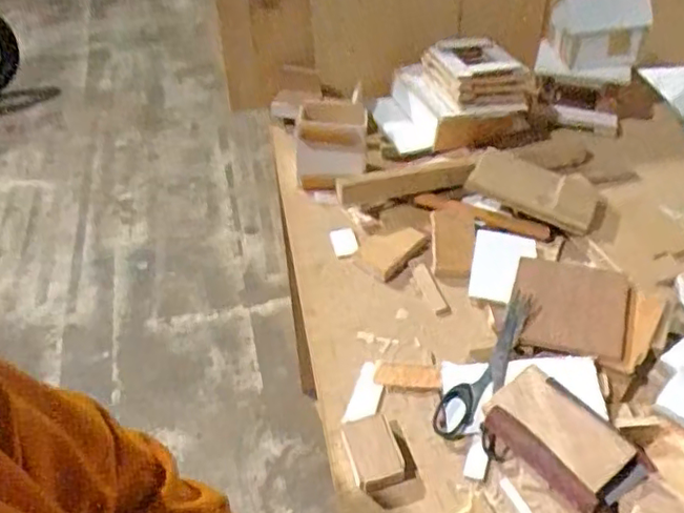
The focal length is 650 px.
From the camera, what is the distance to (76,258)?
1.762 metres

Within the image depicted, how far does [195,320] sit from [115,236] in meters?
0.400

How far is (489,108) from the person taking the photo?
28.88 inches

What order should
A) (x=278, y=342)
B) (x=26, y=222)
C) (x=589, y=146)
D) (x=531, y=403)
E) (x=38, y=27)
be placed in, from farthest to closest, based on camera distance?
(x=38, y=27)
(x=26, y=222)
(x=278, y=342)
(x=589, y=146)
(x=531, y=403)

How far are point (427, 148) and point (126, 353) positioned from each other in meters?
1.097

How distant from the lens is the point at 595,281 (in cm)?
60.6

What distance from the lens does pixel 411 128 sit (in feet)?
2.618

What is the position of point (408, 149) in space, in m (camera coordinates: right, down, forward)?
(0.081, -0.130, 0.800)

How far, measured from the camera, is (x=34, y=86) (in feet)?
6.808

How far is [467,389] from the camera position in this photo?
554 mm

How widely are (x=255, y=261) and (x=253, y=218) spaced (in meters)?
0.135

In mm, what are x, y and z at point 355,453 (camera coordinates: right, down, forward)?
(11, 161, 534)

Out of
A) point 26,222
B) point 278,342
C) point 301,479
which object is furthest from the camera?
point 26,222

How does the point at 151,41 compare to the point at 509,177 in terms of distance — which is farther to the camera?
the point at 151,41

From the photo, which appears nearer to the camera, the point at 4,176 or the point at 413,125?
the point at 413,125

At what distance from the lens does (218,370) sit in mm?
1529

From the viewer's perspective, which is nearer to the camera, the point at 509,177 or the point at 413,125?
the point at 509,177

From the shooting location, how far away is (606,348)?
22.47 inches

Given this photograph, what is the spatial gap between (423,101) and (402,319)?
0.910ft

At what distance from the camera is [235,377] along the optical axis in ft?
4.935

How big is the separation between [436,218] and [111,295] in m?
1.141

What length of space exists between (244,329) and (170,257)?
0.401 m

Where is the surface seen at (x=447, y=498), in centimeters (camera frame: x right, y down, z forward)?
(8.2, 18.9, 51.1)
